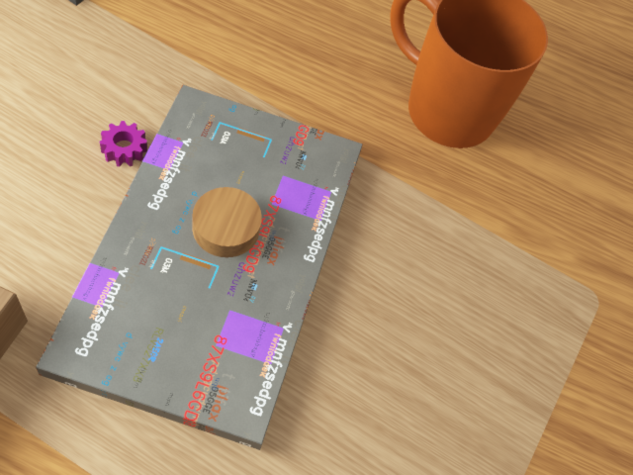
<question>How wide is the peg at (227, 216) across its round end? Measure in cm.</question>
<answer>about 4.2cm</answer>
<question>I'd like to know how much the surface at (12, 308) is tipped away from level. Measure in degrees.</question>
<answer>about 89 degrees</answer>
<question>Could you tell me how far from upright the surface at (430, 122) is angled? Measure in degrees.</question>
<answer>about 6 degrees</answer>
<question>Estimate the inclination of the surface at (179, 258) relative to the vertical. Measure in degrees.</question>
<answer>about 90 degrees</answer>
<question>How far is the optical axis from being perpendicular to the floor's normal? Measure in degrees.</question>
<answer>about 59 degrees</answer>
